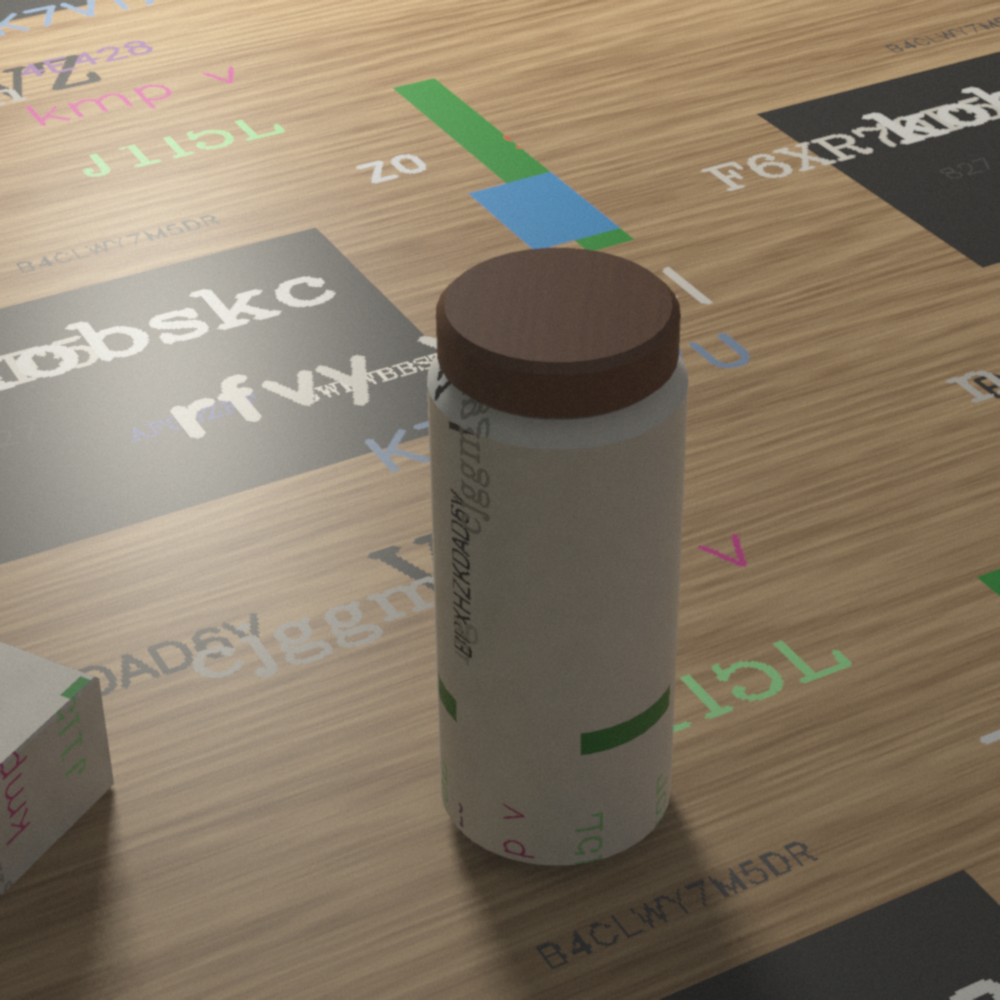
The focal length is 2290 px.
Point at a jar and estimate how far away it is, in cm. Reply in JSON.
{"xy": [556, 550], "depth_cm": 52.4}
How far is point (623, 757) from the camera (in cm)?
56.6
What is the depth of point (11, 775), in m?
0.57
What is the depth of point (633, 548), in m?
0.53
